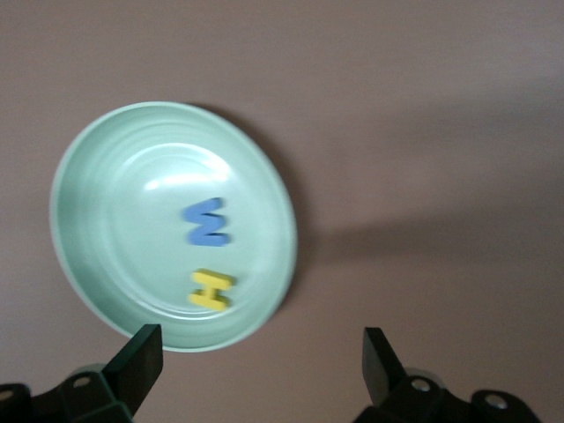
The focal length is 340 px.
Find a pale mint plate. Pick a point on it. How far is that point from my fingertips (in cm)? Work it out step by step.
Where the fingertips would meet: pixel (263, 344), depth ~ 16.4 cm
Pale mint plate: pixel (165, 194), depth ~ 27.8 cm
Forward = object depth - fingertip depth = 27.8 - 16.4 = 11.4 cm
Right of the fingertips ~ -8.7 cm
Down from the fingertips ~ -7.9 cm
Total distance = sqrt(forward**2 + right**2 + down**2) = sqrt(11.4**2 + (-8.7)**2 + (-7.9)**2) = 16.4 cm
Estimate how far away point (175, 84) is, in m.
0.262
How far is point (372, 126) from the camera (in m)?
0.245
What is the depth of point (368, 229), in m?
0.262
